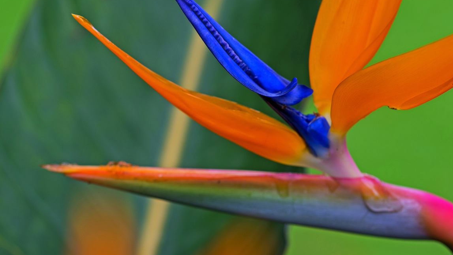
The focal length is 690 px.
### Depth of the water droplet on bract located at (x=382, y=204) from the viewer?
roughly 251 millimetres

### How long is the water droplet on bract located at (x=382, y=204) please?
roughly 14 millimetres

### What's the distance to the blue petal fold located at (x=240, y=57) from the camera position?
roughly 247 millimetres

